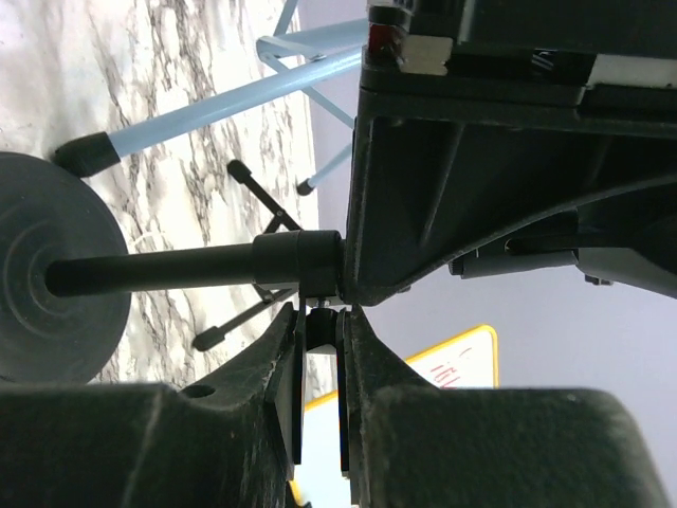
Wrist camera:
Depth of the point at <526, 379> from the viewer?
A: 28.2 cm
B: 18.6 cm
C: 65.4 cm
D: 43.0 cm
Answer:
C
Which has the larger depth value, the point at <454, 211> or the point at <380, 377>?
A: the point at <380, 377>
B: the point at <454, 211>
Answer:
B
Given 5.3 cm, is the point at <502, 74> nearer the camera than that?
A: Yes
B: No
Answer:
B
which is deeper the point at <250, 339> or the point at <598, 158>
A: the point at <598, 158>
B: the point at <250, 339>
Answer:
B
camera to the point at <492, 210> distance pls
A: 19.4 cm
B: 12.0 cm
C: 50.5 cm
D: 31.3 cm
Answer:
B
